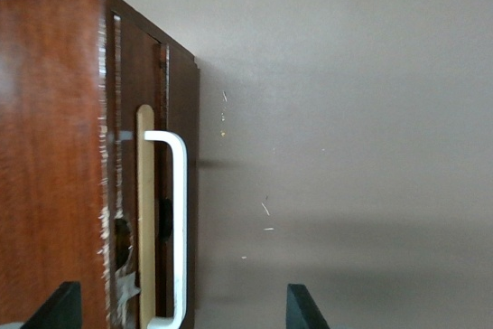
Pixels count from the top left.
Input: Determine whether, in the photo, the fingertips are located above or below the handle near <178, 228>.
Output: below
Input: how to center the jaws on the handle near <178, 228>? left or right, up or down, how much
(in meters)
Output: left: 0.012 and up: 0.000
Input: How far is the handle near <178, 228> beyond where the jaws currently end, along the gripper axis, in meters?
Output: 0.105
